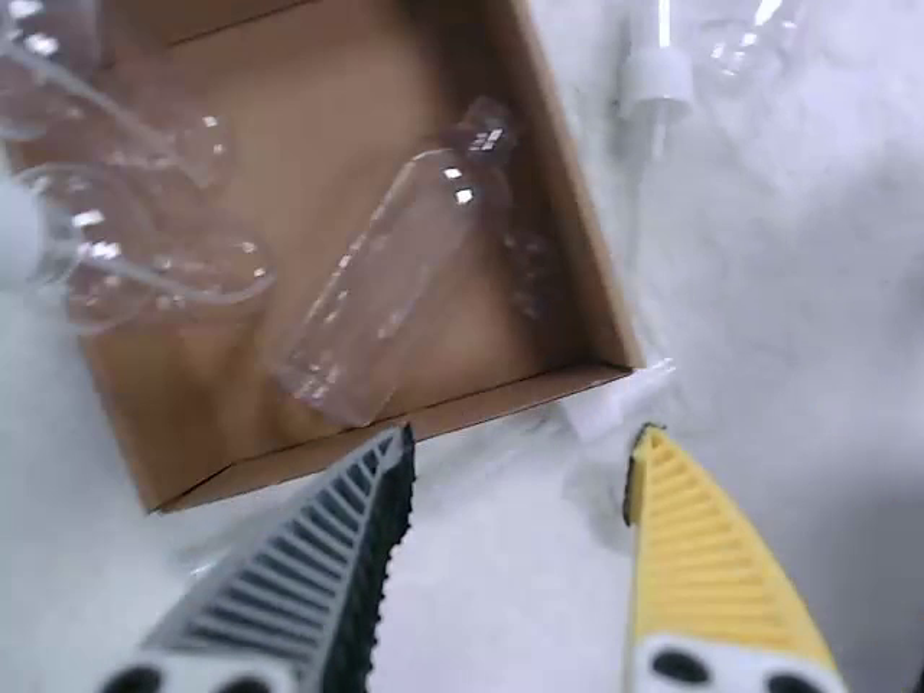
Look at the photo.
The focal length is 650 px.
[request] In the frame, which way do you look from the cardboard box at (332, 90) to find the bottle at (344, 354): down or up?
[reply] down
[request] Is the bottle more than 7.1 centimetres in width?
[reply] no
